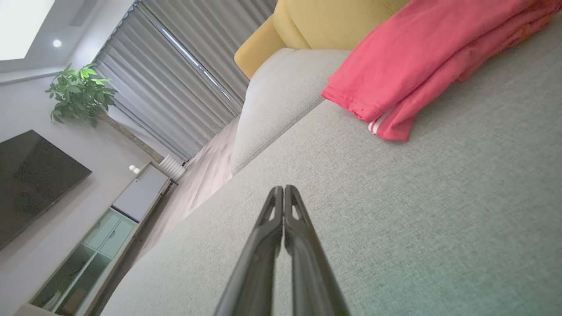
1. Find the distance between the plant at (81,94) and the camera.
2544 mm
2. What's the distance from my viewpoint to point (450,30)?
191 mm
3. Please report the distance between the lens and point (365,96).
252 mm
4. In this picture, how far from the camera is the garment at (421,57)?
196 mm
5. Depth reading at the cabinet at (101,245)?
1844 mm
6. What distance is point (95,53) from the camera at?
3046 mm
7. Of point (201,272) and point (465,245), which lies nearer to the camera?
Point (465,245)
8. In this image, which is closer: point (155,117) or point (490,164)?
Point (490,164)
